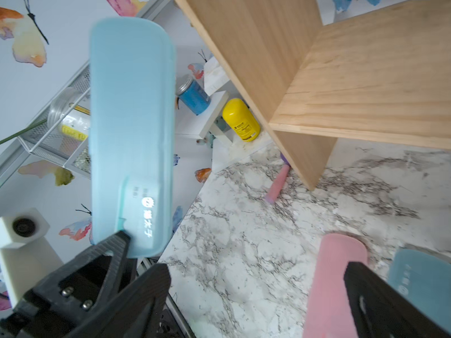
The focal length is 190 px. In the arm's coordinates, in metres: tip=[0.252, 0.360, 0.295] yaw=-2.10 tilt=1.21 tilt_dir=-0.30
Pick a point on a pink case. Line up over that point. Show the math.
Pink case: pixel (329, 319)
Spot straight below the gripper: (354, 316)
Gap right in the image: about -0.037 m
Gap up in the image: about -0.003 m
Image right, in the arm's axes = (cos(yaw), sin(yaw)) = (cos(-2.10), sin(-2.10)) = (-0.505, -0.863)
Image up, in the arm's axes = (-sin(yaw), cos(yaw)) = (0.863, -0.505)
Move = gap right * image right + gap up * image up = -0.037 * (-0.505, -0.863) + (-0.003) * (0.863, -0.505) = (0.016, 0.033) m
New position = tip + move = (0.252, 0.360) + (0.016, 0.033) = (0.268, 0.393) m
Length of the move = sqrt(0.016^2 + 0.033^2) = 0.037 m
Lined up before the move (within 0.02 m)? 0.037 >= 0.02, so no
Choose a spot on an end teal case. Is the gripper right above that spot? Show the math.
End teal case: pixel (132, 51)
Spot straight below the gripper: (354, 316)
Gap right in the image: about -0.082 m
Gap up in the image: about 0.165 m
Image right, in the arm's axes = (cos(yaw), sin(yaw)) = (cos(-2.10), sin(-2.10)) = (-0.505, -0.863)
Image up, in the arm's axes = (-sin(yaw), cos(yaw)) = (0.863, -0.505)
Move = gap right * image right + gap up * image up = -0.082 * (-0.505, -0.863) + 0.165 * (0.863, -0.505) = (0.184, -0.013) m
New position = tip + move = (0.252, 0.360) + (0.184, -0.013) = (0.436, 0.347) m
Length of the move = sqrt(0.184^2 + (-0.013)^2) = 0.184 m
Lined up (within 0.02 m)? 0.184 >= 0.02, so no
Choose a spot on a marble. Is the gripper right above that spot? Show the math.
Marble: pixel (433, 201)
Spot straight below the gripper: (354, 316)
Gap right in the image: about 0.161 m
Gap up in the image: about 0.136 m
Image right, in the arm's axes = (cos(yaw), sin(yaw)) = (cos(-2.10), sin(-2.10)) = (-0.505, -0.863)
Image up, in the arm's axes = (-sin(yaw), cos(yaw)) = (0.863, -0.505)
Move = gap right * image right + gap up * image up = 0.161 * (-0.505, -0.863) + 0.136 * (0.863, -0.505) = (0.036, -0.208) m
New position = tip + move = (0.252, 0.360) + (0.036, -0.208) = (0.288, 0.152) m
Length of the move = sqrt(0.036^2 + (-0.208)^2) = 0.211 m
Lined up (within 0.02 m)? 0.211 >= 0.02, so no
